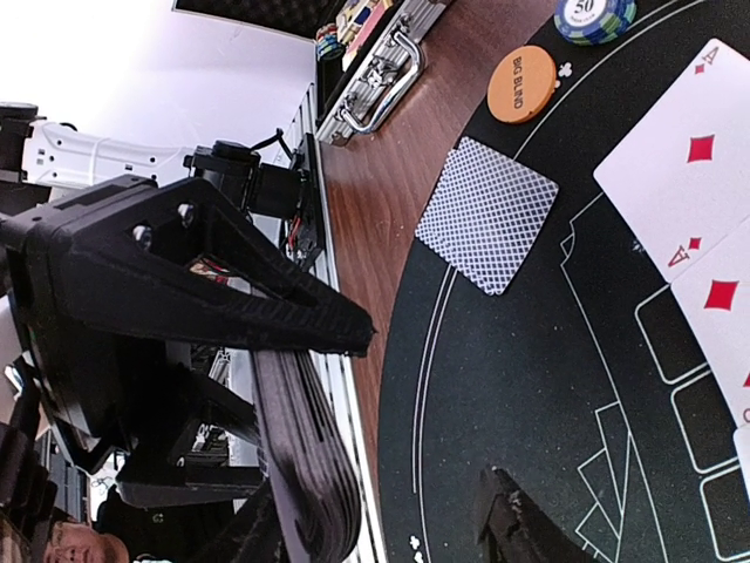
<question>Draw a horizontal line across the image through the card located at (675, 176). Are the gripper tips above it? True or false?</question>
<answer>False</answer>
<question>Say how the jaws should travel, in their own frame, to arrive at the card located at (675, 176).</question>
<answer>11.0cm to the right, 7.5cm up and 6.3cm forward</answer>
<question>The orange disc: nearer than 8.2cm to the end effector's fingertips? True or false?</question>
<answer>False</answer>
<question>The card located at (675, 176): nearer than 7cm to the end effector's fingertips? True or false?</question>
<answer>False</answer>
